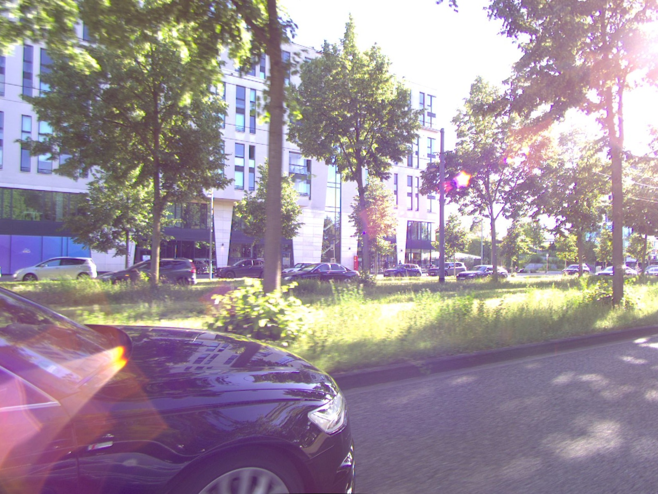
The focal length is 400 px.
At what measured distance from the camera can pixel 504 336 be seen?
650cm

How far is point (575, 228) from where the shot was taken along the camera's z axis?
29.0m

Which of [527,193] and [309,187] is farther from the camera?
[309,187]

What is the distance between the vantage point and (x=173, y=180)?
15327 millimetres

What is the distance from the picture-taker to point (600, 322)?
319 inches

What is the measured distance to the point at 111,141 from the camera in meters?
16.2

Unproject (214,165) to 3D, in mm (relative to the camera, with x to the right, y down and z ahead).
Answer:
(-4767, -3253, 16762)

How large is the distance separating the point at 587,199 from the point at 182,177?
28.8 m

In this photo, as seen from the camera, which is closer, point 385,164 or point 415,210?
point 385,164

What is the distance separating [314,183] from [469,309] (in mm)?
41034

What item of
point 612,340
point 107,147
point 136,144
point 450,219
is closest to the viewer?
point 612,340

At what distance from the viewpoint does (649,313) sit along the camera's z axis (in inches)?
364

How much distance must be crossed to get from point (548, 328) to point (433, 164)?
1748cm

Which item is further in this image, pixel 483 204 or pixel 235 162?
pixel 235 162

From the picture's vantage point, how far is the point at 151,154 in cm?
1512

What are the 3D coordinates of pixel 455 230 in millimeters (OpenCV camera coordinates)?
(12285, -1560, 39689)

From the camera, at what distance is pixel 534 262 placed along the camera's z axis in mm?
73476

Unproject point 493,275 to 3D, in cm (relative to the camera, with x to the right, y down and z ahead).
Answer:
(1022, 168, 2540)

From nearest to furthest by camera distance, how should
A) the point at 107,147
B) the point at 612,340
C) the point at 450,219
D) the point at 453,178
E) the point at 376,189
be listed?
the point at 612,340 < the point at 107,147 < the point at 453,178 < the point at 376,189 < the point at 450,219

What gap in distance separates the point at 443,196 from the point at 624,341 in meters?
18.7

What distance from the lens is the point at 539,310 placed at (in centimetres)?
865

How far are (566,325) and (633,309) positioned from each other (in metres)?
2.95

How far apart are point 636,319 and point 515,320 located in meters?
3.40
